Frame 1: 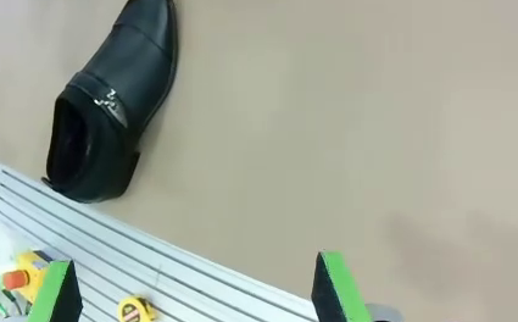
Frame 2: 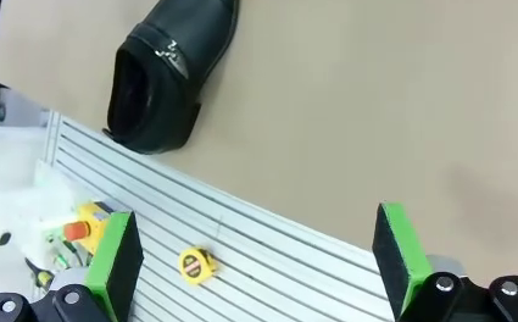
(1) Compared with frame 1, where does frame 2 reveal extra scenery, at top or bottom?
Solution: Bottom
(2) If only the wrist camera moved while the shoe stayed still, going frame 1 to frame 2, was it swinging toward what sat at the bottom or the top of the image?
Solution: The bottom
